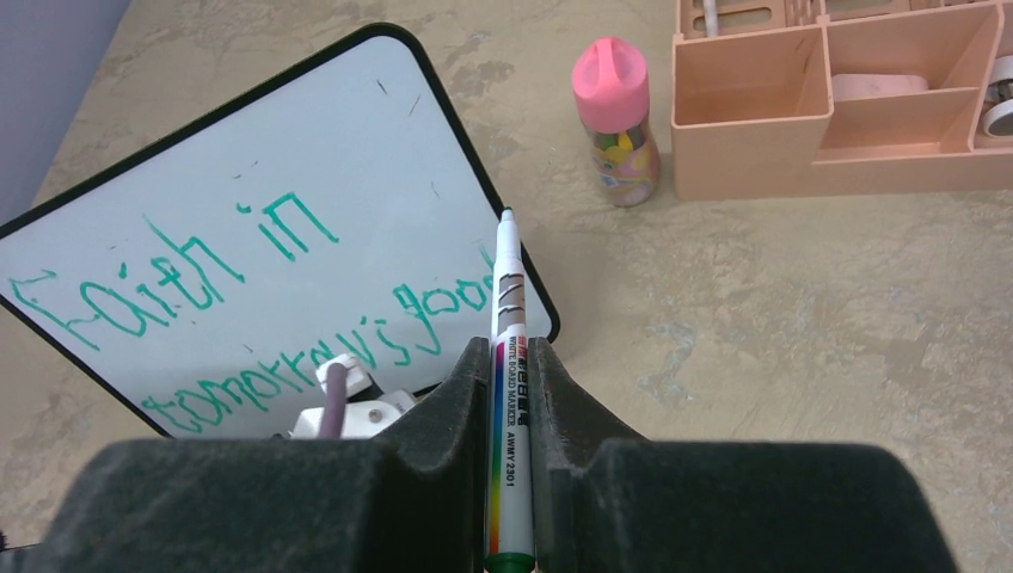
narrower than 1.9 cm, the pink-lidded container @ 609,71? No
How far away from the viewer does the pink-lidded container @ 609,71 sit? Estimated at 272 mm.
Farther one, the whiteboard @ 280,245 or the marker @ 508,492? The whiteboard is deeper.
